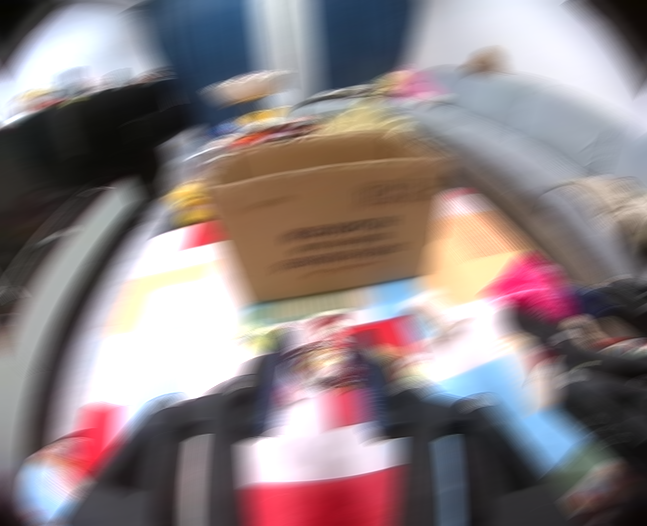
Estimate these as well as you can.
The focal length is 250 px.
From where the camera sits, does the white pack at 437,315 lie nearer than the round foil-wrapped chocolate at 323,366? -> No.
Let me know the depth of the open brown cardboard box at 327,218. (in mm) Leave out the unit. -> 222
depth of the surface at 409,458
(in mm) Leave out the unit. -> 47
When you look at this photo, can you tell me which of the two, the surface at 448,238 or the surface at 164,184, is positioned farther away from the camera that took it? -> surface at 164,184
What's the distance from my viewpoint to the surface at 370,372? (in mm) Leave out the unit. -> 86
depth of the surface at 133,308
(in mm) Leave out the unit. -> 308
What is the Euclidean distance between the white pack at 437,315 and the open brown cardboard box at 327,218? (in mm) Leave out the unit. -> 143
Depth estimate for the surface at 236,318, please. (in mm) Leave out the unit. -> 282
